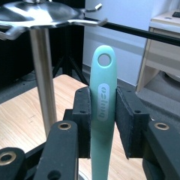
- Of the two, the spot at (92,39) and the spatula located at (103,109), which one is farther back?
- the spot at (92,39)
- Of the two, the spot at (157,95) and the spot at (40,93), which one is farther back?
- the spot at (157,95)
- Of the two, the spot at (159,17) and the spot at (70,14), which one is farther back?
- the spot at (159,17)
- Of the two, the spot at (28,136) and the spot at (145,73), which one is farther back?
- the spot at (145,73)
